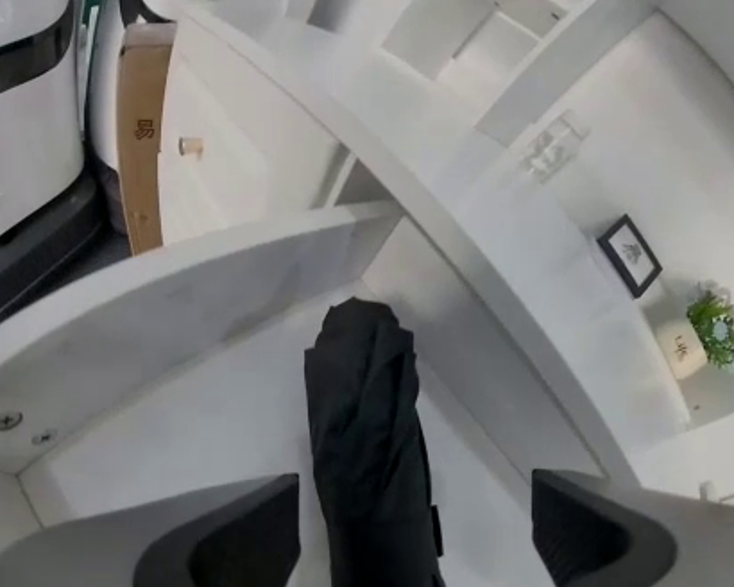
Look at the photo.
Tell me the distance from the viewpoint to pixel (391,167). Answer in centimetres. No need to be exact. Number only.
13
quick q: pixel (645,410) farther from cam than pixel (342,478)?
yes
Calculate the distance from pixel (645,410) to pixel (231,437). Answer in centimetres. No need to be exact. Number only.
30
What is the depth value of pixel (231,437) in centimetres? No need to be exact. Number only.
13
Distance of pixel (412,226) from camera < 9 centimetres?
no
quick q: pixel (217,364) under 12 centimetres from the cam?
no
